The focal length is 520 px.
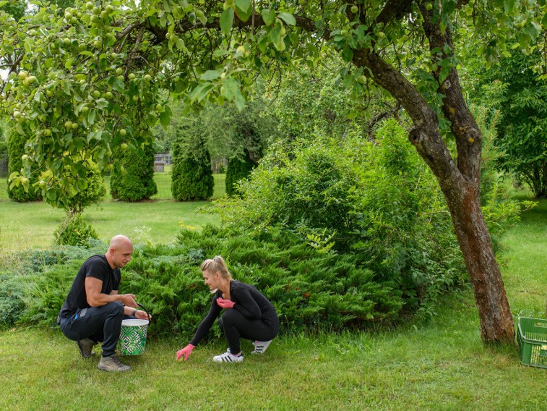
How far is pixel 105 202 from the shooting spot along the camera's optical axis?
20781 mm

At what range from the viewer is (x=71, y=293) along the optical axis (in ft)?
15.3

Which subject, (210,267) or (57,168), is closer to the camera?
(57,168)

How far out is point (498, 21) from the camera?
411 cm

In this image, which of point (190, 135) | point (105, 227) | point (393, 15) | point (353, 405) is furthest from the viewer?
point (190, 135)

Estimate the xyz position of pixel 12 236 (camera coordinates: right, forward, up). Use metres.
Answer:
(-5.75, 11.67, -0.68)

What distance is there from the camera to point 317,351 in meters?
4.96

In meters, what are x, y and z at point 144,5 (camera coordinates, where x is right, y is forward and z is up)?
(-0.90, 3.67, 1.39)

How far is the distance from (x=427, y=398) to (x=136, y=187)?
1822 cm

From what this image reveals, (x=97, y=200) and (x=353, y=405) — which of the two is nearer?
(x=353, y=405)

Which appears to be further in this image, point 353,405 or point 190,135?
point 190,135

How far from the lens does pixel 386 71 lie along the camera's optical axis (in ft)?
14.4

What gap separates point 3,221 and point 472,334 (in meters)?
13.6

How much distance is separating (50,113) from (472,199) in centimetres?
345

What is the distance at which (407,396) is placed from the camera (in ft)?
13.1

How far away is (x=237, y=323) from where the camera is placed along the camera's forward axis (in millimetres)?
4684

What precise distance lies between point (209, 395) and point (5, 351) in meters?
2.27

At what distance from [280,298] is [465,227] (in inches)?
79.4

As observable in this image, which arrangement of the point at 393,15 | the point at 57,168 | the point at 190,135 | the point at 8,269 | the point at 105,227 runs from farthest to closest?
the point at 190,135
the point at 105,227
the point at 8,269
the point at 393,15
the point at 57,168

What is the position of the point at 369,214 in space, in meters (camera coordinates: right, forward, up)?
(1.10, 5.98, -0.10)

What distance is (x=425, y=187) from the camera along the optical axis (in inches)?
252

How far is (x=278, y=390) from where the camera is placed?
13.6 feet

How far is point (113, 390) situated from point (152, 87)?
7.73ft
